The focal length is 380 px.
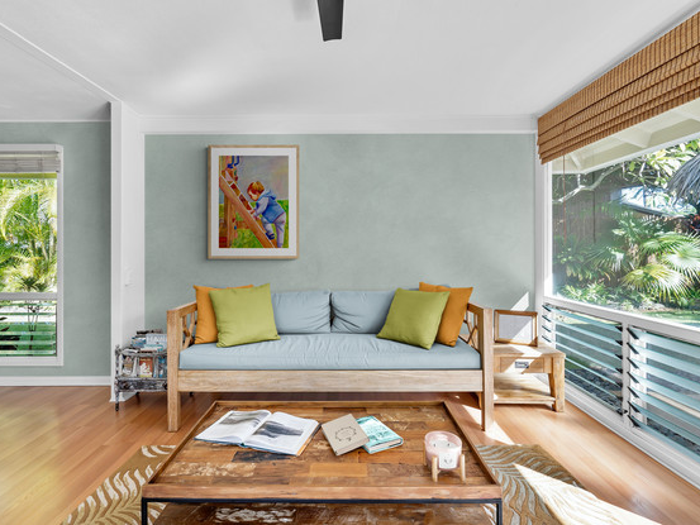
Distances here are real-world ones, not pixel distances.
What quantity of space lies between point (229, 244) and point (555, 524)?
2.98m

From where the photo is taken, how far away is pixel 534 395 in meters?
2.94

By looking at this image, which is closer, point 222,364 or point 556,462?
point 556,462

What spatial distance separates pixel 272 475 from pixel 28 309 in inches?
134

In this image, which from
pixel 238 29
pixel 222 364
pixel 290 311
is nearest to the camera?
pixel 238 29

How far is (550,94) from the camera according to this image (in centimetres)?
305

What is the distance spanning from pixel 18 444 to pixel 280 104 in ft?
10.0

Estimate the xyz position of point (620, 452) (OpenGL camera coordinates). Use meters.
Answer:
(1.64, -1.15, -2.31)

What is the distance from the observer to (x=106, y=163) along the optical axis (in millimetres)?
3414

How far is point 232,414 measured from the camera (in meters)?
1.83

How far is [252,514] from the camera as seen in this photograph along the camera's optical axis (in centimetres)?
162

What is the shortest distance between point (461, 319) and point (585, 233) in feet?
3.99

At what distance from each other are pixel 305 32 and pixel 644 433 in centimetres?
317

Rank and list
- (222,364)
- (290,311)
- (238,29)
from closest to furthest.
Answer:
(238,29) → (222,364) → (290,311)

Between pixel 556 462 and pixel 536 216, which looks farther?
pixel 536 216

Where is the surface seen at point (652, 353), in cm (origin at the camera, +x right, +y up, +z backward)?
(185, -56, -235)

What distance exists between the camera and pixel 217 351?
262 centimetres

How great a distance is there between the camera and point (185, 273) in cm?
348

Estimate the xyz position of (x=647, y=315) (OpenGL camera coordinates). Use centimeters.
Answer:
(187, -34, -242)

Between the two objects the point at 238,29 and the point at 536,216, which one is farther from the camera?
the point at 536,216

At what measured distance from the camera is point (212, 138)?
136 inches

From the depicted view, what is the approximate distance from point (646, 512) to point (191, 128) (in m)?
4.06

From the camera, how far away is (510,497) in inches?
73.4
